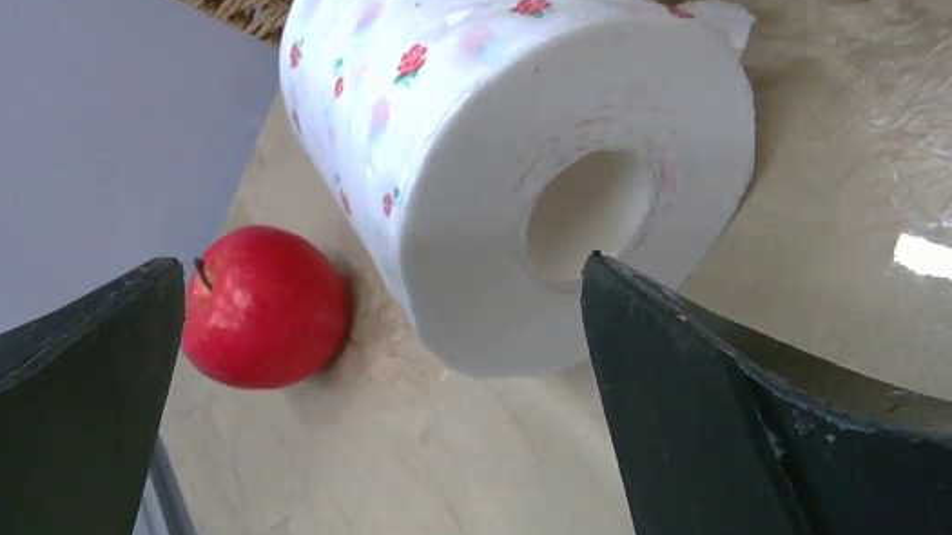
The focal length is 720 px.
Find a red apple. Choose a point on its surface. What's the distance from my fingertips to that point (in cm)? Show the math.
Where the fingertips would meet: pixel (379, 274), depth ~ 14.9 cm
Red apple: pixel (269, 305), depth ~ 31.3 cm
Forward = object depth - fingertip depth = 31.3 - 14.9 = 16.4 cm
Right of the fingertips ~ -5.0 cm
Down from the fingertips ~ 3.3 cm
Straight-line distance = sqrt(forward**2 + right**2 + down**2) = sqrt(16.4**2 + (-5.0)**2 + 3.3**2) = 17.5 cm
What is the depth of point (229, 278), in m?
0.320
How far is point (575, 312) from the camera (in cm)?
20.3
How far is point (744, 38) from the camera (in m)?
0.182
